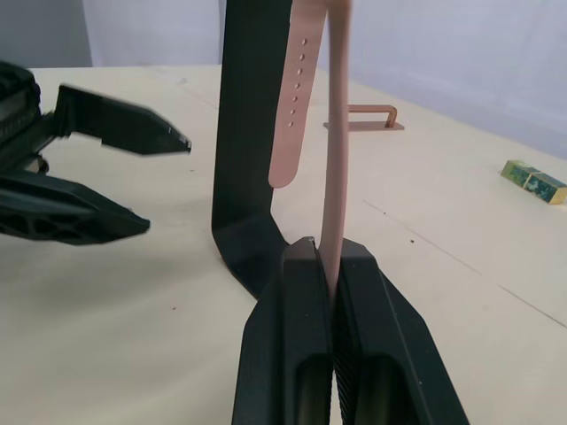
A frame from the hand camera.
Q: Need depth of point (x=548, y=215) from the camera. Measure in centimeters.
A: About 36.5 cm.
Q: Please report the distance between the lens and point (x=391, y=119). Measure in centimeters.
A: About 53.4 cm.
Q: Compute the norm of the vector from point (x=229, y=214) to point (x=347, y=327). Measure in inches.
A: About 6.7 in.
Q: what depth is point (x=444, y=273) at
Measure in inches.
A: About 10.2 in.
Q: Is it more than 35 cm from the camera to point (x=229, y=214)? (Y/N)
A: N.
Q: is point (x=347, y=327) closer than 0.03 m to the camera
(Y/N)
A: N.
